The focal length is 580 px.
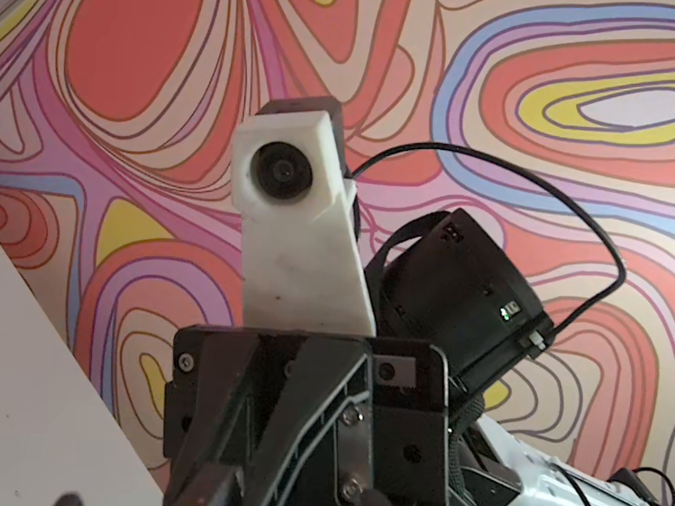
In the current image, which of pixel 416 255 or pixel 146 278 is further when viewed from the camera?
pixel 146 278

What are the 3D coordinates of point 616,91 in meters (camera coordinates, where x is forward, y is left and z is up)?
(0.743, -0.312, 0.180)

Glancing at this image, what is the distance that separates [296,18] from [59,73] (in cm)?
32.2

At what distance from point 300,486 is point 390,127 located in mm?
597

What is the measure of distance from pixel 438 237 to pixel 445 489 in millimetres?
114

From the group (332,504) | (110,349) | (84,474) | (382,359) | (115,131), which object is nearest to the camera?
(332,504)

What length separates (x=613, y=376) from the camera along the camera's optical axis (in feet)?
2.651

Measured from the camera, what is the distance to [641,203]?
0.769 m

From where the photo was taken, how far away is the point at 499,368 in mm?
305

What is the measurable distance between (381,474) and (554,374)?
2.113 ft

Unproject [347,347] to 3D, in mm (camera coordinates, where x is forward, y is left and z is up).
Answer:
(198, -1, -28)

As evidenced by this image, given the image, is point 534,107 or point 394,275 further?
point 534,107

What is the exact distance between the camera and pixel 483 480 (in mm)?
350

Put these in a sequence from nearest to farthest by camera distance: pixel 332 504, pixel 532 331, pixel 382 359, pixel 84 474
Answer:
1. pixel 332 504
2. pixel 382 359
3. pixel 532 331
4. pixel 84 474

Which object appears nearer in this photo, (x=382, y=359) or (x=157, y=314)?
(x=382, y=359)

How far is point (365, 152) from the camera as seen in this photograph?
0.744 m

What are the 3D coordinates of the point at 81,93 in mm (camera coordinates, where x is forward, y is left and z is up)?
(713, 342, 200)

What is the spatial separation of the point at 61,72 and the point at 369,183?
0.428 m

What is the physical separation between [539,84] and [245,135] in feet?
2.050

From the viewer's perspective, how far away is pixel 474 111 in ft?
2.427

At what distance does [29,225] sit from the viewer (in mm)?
743

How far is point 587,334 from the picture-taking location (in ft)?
2.612

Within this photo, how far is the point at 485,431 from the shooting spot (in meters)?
0.378
